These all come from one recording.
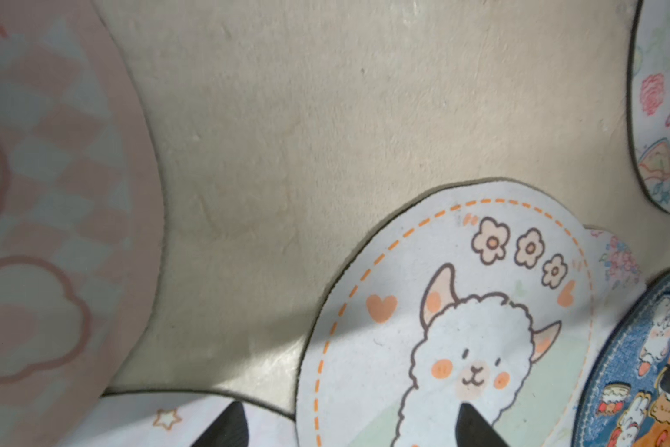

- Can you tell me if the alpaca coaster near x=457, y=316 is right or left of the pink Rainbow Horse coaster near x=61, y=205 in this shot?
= right
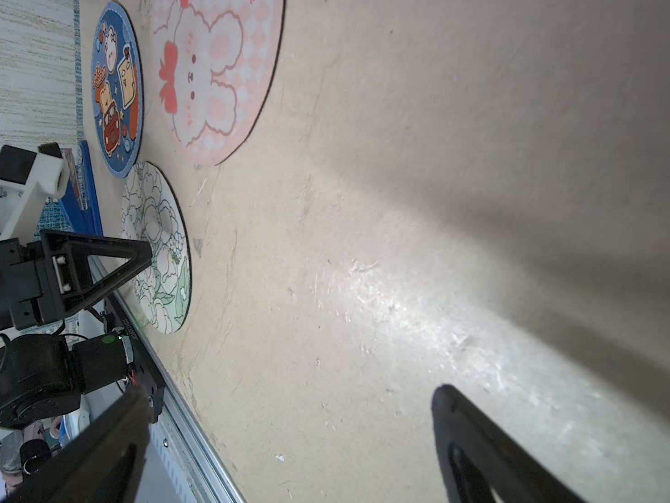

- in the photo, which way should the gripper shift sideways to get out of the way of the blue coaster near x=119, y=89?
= right
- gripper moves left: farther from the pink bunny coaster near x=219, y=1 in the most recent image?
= No.
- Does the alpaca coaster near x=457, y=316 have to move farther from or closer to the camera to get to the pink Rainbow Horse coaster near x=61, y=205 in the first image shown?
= closer
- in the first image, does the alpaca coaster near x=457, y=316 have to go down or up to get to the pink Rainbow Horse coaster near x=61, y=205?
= up
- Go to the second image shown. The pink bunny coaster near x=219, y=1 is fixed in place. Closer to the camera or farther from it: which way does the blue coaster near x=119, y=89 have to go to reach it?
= closer
